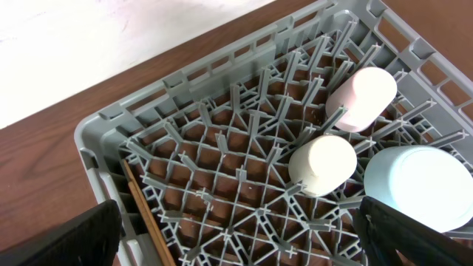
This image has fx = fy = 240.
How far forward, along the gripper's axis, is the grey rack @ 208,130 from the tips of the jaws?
29.2 centimetres from the fingertips.
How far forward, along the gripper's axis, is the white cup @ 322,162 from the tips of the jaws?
16.8 centimetres from the fingertips.
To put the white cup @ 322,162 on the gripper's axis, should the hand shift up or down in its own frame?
It's down.
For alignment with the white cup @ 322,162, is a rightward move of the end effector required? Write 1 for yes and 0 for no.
1
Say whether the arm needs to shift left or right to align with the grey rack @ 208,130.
Easy: left.
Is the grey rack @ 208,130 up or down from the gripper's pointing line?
Shift down.
